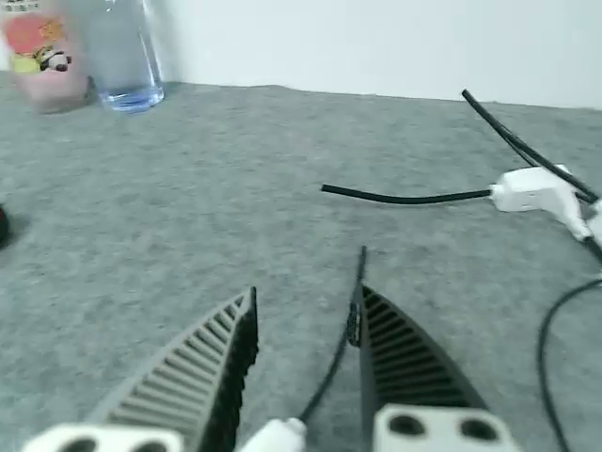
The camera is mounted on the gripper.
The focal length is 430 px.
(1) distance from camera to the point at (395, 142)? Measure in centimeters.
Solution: Roughly 39.4 centimeters from the viewpoint.
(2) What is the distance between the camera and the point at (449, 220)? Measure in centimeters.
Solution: 31.7 centimeters from the camera.
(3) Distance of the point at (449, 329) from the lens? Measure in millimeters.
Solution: I'd say 250 millimeters.
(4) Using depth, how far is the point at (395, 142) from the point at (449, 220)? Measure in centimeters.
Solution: That's roughly 10.9 centimeters.
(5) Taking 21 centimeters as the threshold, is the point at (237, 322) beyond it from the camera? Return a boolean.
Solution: false
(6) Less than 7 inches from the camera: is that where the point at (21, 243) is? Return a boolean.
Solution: false
